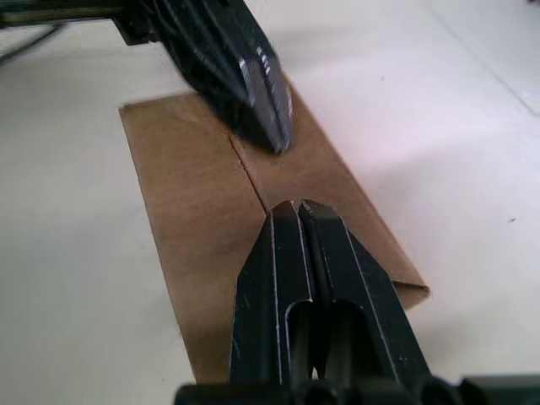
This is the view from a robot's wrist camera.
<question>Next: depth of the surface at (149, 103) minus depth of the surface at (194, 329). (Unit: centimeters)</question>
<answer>4.6 centimetres</answer>
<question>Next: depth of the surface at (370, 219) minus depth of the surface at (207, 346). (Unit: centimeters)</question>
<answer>2.5 centimetres</answer>
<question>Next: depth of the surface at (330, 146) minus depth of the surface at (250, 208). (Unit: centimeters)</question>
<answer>2.2 centimetres</answer>
